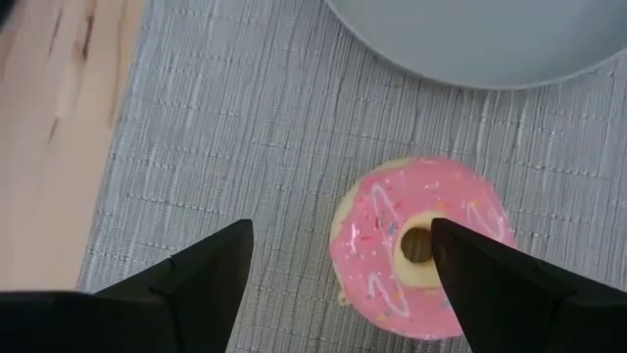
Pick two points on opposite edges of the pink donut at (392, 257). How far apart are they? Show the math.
Real size ≈ 7.9 cm
Opposite edges: (368, 319), (465, 166)
Size in the image = √((465 − 368)² + (319 − 166)²) = 181 px
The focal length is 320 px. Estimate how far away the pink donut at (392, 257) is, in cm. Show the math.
Depth = focal length × real size ÷ size in the image = 320 × 7.9 ÷ 181 = 14.0 cm
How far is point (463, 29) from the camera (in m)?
0.162
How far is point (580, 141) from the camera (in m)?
0.159
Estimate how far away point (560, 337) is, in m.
0.056
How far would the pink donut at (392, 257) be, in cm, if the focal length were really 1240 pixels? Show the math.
Depth = focal length × real size ÷ size in the image = 1240 × 7.9 ÷ 181 = 54.1 cm
